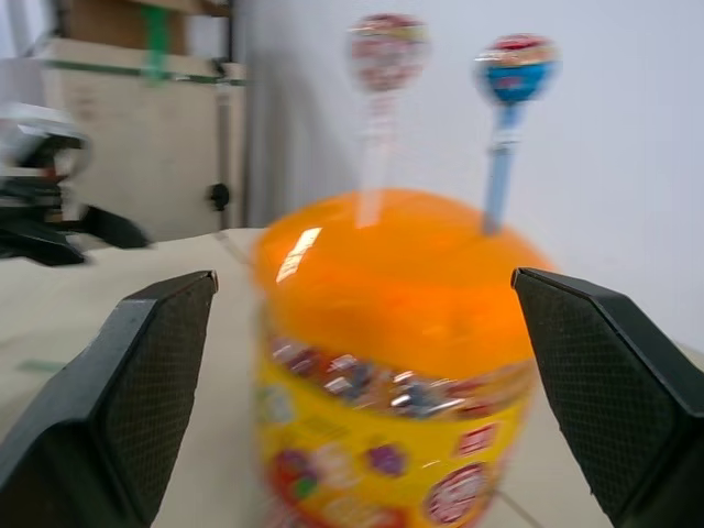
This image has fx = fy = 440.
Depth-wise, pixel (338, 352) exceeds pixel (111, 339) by 11 cm.
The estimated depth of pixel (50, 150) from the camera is 31 cm.
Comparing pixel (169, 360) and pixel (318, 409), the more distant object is pixel (318, 409).
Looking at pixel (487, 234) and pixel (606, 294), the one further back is pixel (487, 234).
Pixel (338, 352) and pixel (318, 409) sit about 3 cm from each other.
